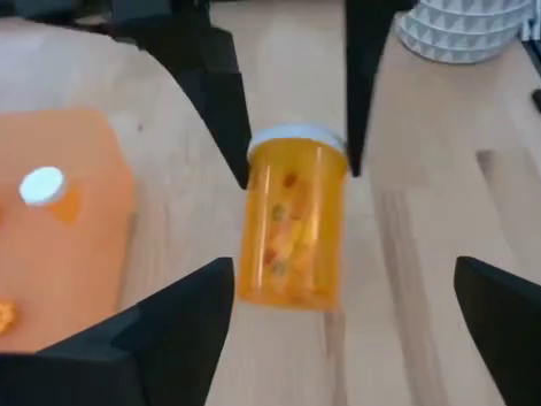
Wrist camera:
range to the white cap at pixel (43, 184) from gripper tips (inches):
8.7
